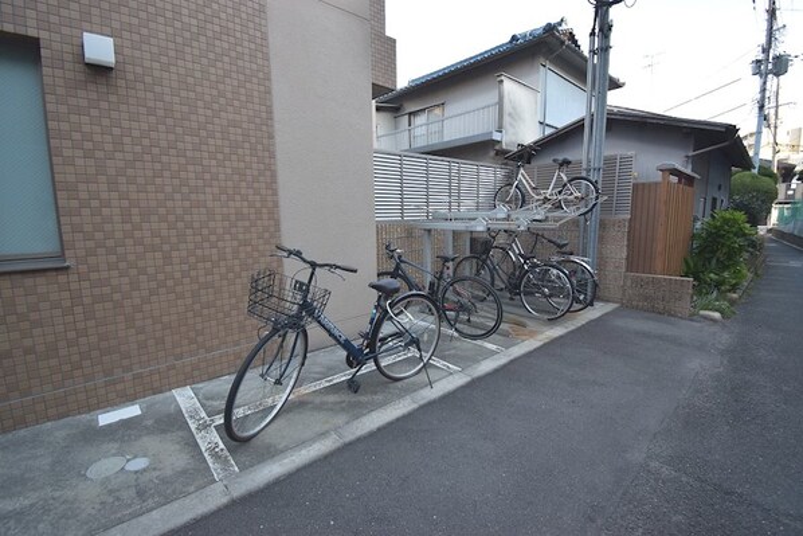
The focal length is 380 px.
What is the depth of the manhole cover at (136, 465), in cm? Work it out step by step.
Edges: (123, 467), (149, 461)
Actual size ≈ 16.8 cm
Apparent size = √((149 − 123)² + (467 − 461)²) = 27 px
Distance = focal length × actual size / apparent size = 380 × 16.8 / 27 = 236.4 cm
